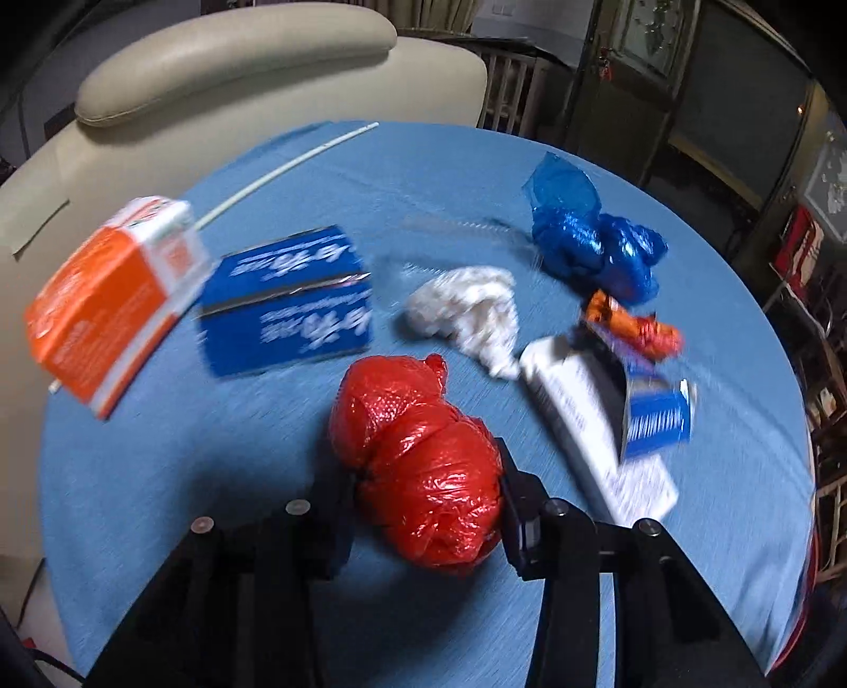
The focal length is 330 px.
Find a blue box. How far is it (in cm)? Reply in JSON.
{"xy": [286, 307], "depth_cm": 14.4}
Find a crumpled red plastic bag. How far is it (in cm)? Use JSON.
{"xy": [419, 461], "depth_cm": 8.8}
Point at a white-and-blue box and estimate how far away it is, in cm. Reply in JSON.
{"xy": [598, 424], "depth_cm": 14.2}
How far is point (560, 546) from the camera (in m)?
0.060
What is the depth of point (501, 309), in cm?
16.0
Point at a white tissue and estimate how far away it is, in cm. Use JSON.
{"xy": [466, 313], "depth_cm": 15.8}
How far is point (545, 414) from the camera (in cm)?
16.3
